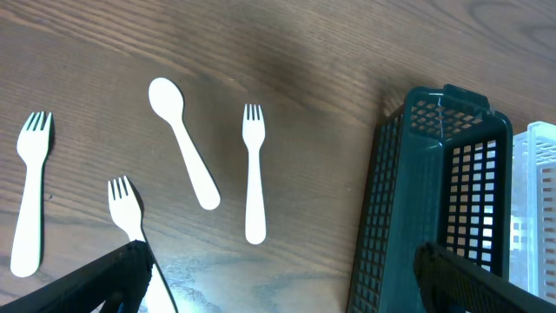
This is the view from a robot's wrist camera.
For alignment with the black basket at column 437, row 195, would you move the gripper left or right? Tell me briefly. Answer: The answer is right.
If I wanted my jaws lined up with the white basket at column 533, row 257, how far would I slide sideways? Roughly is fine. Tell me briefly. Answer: It comes to 27 cm to the right.
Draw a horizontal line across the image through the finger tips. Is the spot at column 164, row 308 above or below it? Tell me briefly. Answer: The spot at column 164, row 308 appears below the finger tips in the image.
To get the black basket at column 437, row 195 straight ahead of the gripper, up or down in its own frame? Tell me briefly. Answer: Move down.
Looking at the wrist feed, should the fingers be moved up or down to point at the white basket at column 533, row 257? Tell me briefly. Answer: Camera frame says down.
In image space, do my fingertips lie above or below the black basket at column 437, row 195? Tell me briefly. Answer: In the image, the fingertips are below the black basket at column 437, row 195.
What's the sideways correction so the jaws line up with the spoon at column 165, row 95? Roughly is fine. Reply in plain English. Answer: 13 cm to the left to line up with the spoon at column 165, row 95.
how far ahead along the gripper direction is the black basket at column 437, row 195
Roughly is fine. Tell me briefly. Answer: Close to 23 cm.
